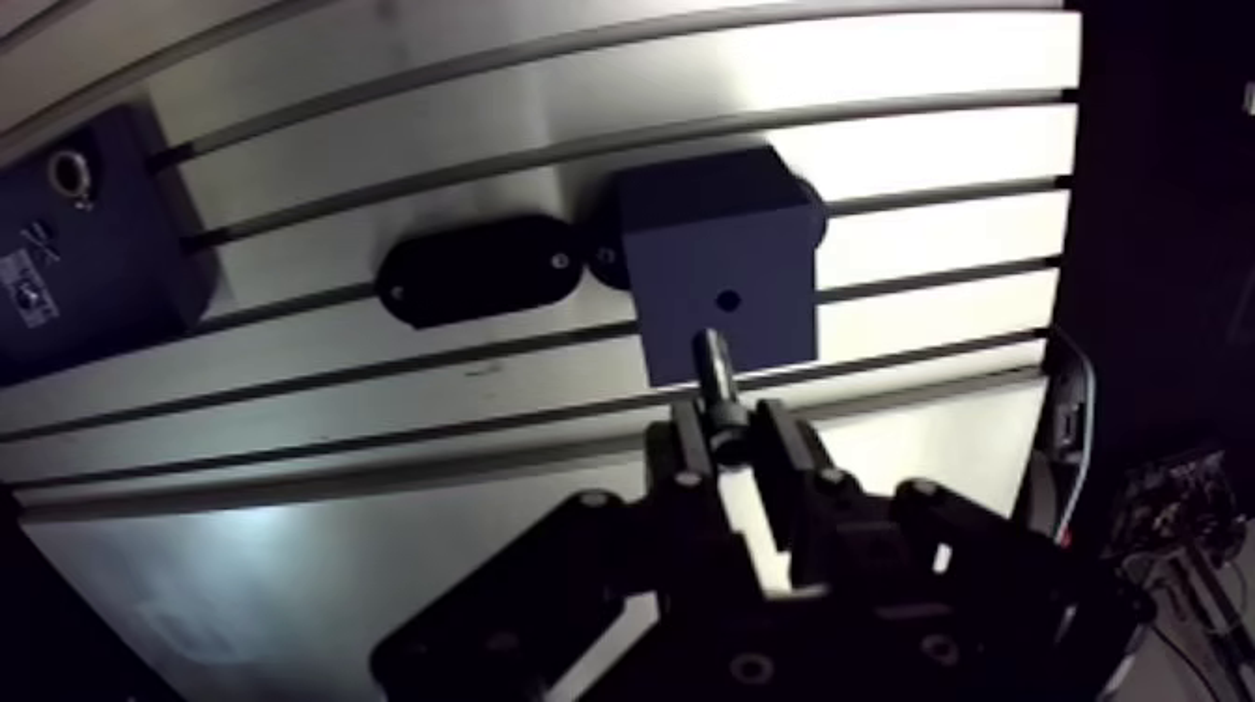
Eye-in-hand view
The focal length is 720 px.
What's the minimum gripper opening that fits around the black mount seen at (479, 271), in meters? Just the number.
0.045
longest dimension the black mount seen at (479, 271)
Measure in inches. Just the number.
4.1
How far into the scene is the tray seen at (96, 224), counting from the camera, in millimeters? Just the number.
320
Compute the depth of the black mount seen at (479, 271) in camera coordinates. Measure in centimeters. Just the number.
33.5
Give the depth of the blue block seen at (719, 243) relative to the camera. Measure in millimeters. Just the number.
269
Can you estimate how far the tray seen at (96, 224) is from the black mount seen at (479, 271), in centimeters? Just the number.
22.5
